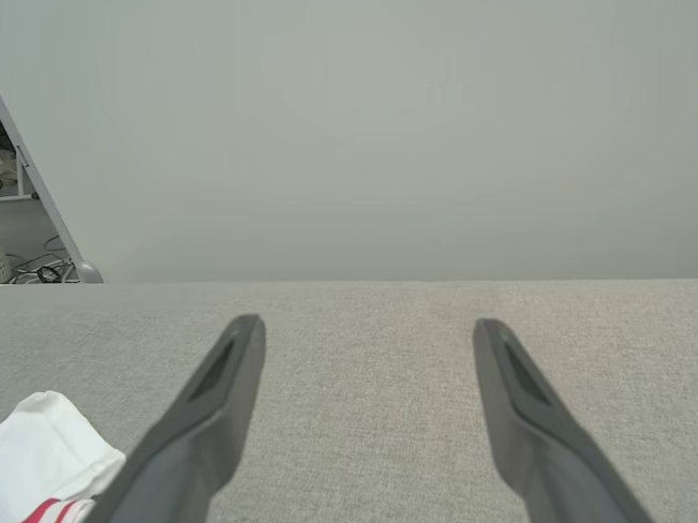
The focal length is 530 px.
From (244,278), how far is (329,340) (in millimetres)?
443

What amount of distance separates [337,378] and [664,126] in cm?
39.9

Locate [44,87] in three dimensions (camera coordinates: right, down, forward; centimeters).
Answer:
(-43.1, -24.7, 74.6)

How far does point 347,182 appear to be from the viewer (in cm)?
65.0

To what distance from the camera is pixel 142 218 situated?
81.2 cm

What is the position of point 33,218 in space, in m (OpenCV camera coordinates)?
(-1.249, -0.171, 2.078)

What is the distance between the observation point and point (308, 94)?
0.609 meters

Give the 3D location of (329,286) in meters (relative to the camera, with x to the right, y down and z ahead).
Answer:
(-0.017, 0.023, 0.471)

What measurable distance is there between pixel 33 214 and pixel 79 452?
2.126 metres

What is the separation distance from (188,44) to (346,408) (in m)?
0.507

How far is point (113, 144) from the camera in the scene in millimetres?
756

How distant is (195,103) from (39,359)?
0.377 m

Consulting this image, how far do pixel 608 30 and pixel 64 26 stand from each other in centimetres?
64.0

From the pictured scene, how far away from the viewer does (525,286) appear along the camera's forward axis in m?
0.420

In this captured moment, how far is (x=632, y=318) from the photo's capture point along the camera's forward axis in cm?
35.2

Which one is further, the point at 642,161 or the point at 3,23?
the point at 3,23

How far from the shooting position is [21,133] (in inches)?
31.98

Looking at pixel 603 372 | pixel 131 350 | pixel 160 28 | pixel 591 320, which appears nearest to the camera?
pixel 603 372

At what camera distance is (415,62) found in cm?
54.9

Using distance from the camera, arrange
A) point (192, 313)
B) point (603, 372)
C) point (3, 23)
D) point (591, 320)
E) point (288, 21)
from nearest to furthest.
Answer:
1. point (603, 372)
2. point (591, 320)
3. point (192, 313)
4. point (288, 21)
5. point (3, 23)

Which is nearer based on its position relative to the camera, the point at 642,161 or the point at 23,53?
the point at 642,161

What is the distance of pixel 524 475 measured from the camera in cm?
7.8

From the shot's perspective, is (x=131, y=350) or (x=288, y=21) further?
(x=288, y=21)
